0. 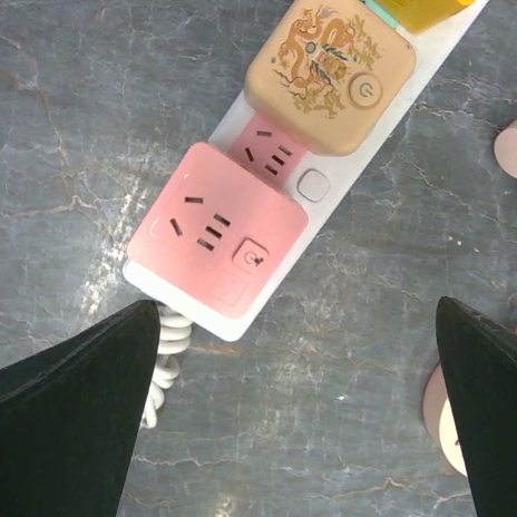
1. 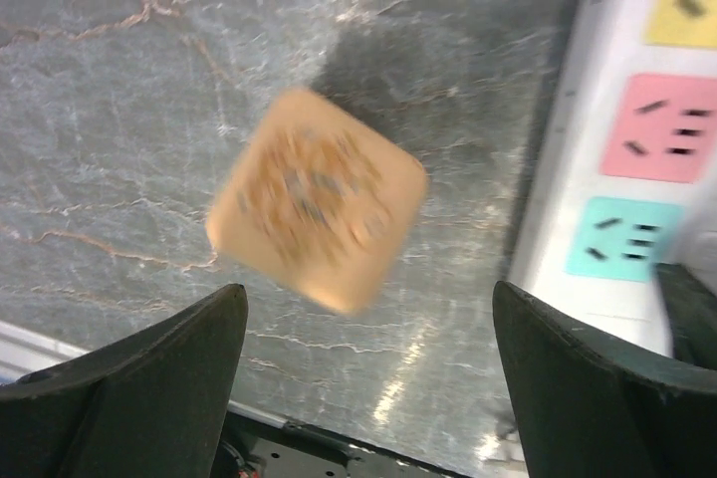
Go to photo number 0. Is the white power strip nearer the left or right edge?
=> Right
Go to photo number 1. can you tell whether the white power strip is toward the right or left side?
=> Right
